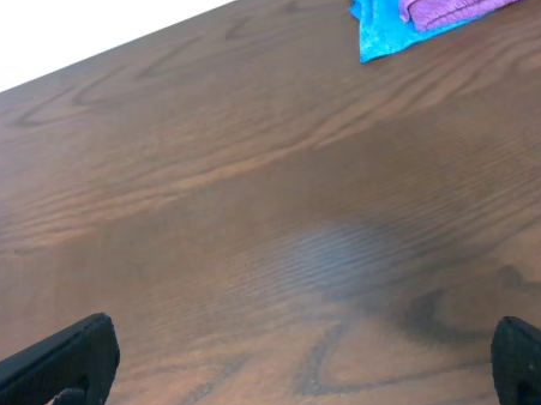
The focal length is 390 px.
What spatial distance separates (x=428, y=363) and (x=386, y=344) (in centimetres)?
3.1

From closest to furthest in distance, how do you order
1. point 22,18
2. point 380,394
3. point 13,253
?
1. point 380,394
2. point 13,253
3. point 22,18

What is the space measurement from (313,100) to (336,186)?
0.410ft

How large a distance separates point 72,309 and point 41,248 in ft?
0.316

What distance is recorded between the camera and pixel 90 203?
451mm

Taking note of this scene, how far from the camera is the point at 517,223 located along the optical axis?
29.5 centimetres

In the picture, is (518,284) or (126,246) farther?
(126,246)

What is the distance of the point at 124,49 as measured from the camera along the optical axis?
61.5cm

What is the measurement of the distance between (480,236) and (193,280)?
247mm

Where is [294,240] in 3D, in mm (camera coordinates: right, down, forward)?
(22, 34, 348)

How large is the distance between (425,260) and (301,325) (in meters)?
0.111

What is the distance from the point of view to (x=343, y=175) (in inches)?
14.55

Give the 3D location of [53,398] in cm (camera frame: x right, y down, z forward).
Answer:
(-4.0, 3.7, 7.5)

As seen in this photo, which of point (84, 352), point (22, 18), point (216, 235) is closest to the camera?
point (84, 352)

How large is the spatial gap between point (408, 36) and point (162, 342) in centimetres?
41.1

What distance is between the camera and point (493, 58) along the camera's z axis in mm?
393

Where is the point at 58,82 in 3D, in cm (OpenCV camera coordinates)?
(-32.4, -18.5, 61.7)

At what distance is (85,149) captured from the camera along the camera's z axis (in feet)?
1.659

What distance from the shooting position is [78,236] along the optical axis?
42.8 centimetres

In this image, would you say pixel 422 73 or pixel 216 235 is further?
pixel 422 73

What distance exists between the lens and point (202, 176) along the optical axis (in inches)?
16.65

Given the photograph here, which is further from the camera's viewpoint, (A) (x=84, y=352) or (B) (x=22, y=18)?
(B) (x=22, y=18)

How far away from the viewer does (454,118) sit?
1.207ft
